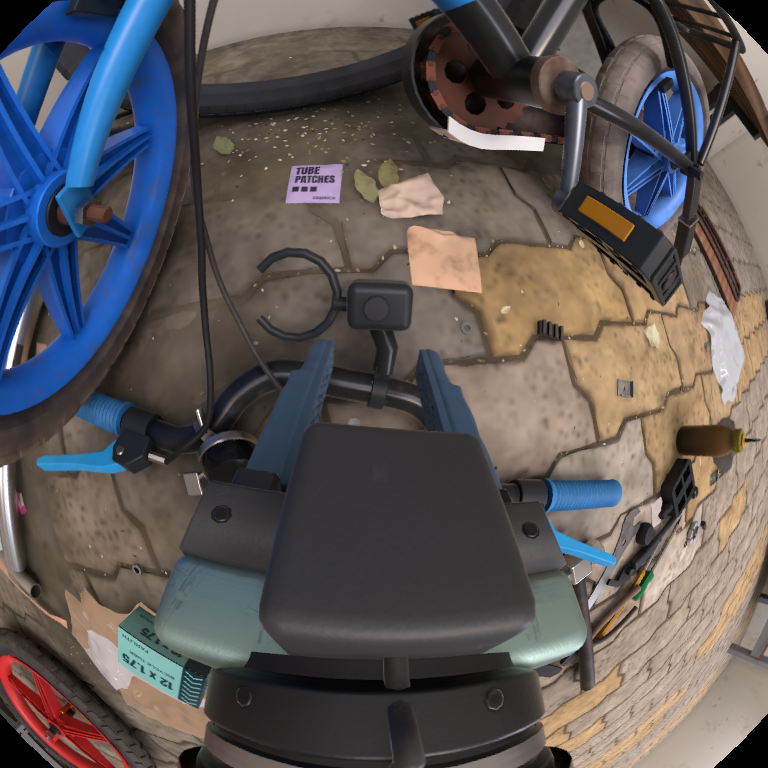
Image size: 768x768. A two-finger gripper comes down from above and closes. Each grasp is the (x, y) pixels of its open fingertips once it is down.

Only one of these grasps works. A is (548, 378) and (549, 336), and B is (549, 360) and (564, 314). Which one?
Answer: B

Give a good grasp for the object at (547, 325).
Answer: [[547, 349], [548, 313]]

